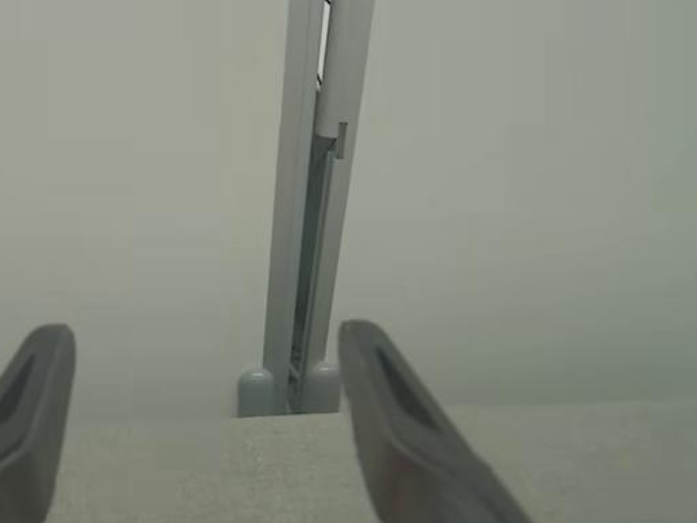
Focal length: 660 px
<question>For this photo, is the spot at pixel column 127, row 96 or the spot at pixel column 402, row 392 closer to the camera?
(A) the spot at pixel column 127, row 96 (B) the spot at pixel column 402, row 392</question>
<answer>B</answer>
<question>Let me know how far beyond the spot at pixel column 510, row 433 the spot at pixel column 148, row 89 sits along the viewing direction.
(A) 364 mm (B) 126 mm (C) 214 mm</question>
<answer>B</answer>
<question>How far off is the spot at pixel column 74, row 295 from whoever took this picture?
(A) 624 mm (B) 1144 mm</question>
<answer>A</answer>
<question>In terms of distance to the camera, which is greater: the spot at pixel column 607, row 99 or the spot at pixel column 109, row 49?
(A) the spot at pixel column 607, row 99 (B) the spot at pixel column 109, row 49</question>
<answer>A</answer>
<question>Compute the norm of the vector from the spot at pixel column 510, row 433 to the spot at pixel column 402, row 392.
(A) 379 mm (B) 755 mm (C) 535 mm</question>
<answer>A</answer>
